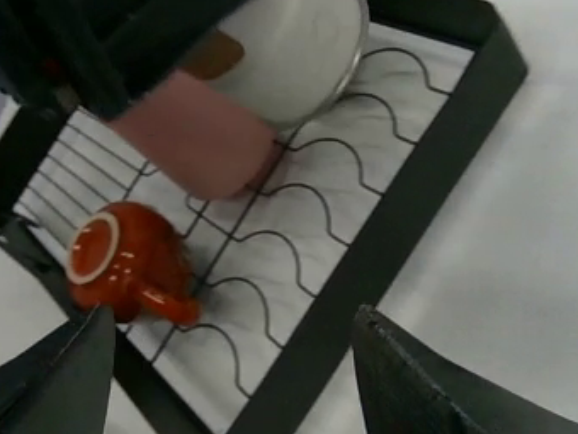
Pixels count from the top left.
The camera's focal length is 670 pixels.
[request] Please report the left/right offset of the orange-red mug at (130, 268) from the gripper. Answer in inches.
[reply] left: 2.6
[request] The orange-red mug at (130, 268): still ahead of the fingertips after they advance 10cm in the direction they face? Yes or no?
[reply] yes
